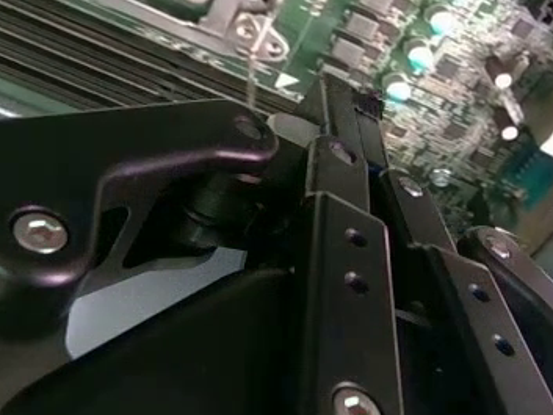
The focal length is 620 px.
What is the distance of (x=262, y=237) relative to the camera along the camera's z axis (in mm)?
114

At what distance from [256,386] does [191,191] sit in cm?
4.2

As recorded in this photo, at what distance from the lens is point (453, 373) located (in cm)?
8.3

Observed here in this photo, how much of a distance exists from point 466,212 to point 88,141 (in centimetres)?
19.7

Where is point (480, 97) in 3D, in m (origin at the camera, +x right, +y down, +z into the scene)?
(0.075, -0.040, 0.222)

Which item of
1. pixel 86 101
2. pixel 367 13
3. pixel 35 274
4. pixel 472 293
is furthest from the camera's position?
pixel 86 101

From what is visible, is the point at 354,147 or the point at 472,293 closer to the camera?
the point at 472,293

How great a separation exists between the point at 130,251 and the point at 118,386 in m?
0.04

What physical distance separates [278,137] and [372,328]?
47mm

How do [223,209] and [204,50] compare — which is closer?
[223,209]

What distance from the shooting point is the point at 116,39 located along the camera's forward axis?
0.705 ft

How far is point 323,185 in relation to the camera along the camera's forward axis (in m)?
0.11

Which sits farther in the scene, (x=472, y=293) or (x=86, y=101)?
(x=86, y=101)

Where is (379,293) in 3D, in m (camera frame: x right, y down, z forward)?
(0.014, 0.012, 0.085)

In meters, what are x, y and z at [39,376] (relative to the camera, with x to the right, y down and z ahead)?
(-0.026, 0.018, 0.070)

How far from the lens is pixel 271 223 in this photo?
0.11 m

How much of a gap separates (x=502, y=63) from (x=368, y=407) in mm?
173

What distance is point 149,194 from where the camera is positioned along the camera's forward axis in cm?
9.6

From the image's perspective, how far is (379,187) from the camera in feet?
0.41

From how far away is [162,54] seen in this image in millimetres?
216

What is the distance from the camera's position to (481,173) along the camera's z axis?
0.24 m

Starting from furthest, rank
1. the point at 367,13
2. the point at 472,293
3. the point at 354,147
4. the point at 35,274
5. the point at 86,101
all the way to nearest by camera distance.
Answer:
the point at 86,101 → the point at 367,13 → the point at 354,147 → the point at 472,293 → the point at 35,274
